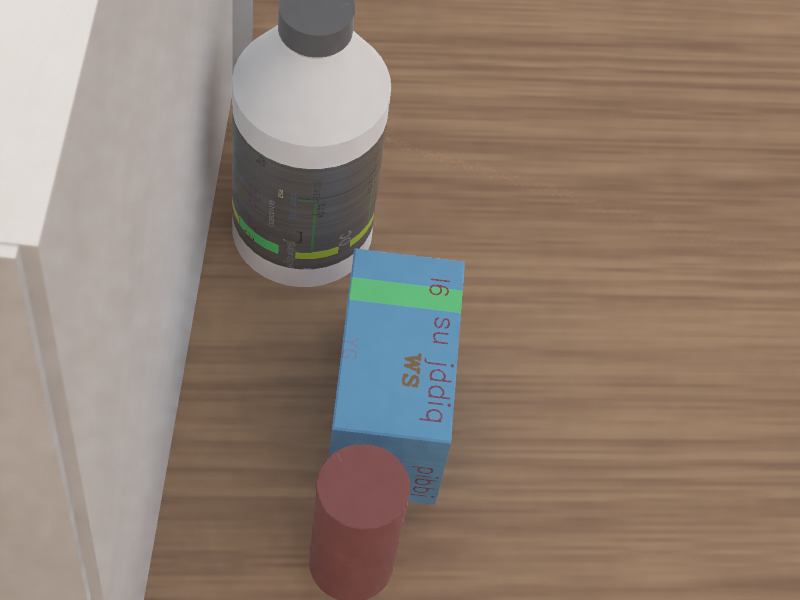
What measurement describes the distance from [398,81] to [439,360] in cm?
20.6

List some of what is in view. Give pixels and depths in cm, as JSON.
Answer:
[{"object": "bottle", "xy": [307, 144], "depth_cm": 64.1}]

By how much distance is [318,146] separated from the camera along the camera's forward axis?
0.642 meters

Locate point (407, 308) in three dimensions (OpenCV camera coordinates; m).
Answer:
(0.003, 0.004, 0.660)

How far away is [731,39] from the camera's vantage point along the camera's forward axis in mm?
838

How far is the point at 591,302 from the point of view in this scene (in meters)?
0.741

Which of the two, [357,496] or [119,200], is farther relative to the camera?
[357,496]

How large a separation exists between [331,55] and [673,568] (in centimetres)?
25.9

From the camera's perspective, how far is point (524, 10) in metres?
0.835

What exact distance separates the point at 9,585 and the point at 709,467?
32.6 cm

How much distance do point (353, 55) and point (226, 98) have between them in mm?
139

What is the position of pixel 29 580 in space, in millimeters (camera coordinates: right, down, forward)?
(-118, 89, 502)

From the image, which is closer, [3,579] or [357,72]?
[3,579]

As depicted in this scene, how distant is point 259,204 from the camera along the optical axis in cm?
68.7

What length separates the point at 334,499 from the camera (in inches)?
23.43

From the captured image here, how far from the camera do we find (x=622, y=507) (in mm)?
687

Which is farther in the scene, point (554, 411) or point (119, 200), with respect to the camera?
point (554, 411)

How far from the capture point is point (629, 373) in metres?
0.723
